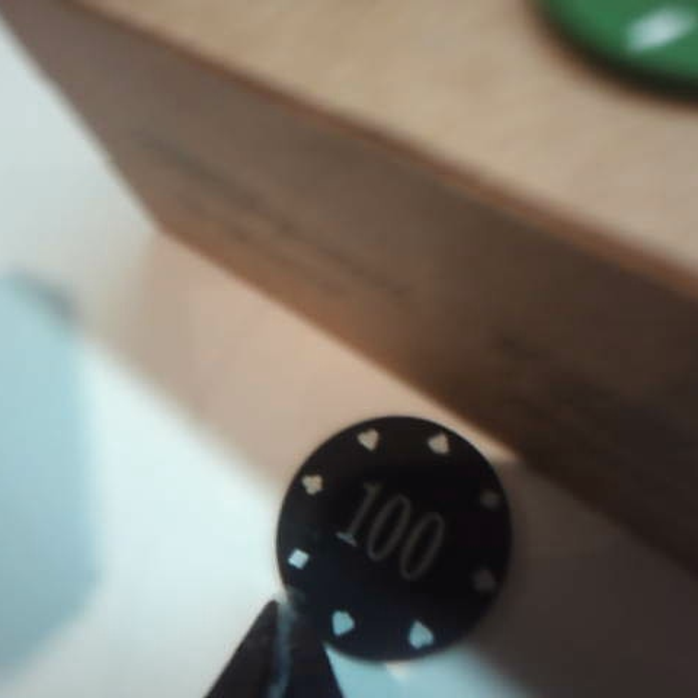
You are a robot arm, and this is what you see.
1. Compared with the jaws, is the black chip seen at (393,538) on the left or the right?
right
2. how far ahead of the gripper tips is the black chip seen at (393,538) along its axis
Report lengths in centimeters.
1.1cm
